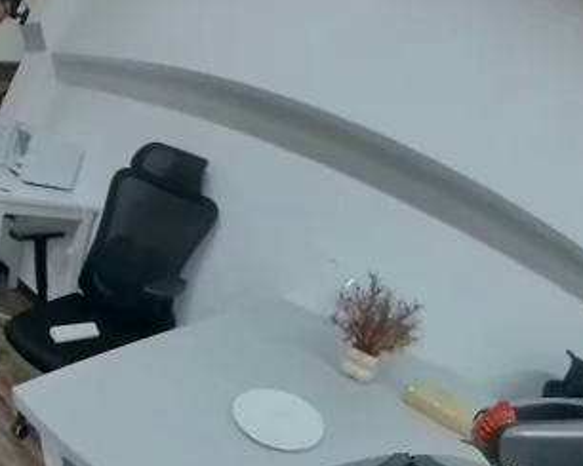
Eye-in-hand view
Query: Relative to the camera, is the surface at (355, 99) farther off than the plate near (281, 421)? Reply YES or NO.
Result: YES
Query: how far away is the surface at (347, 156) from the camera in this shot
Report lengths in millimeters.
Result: ~1212 mm
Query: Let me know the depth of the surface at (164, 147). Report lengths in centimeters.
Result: ~136 cm
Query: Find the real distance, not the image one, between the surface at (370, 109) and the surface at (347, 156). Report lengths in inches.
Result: ~9 in
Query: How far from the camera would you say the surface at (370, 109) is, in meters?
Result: ~1.05 m
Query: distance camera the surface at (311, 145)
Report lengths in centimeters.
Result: ~126 cm
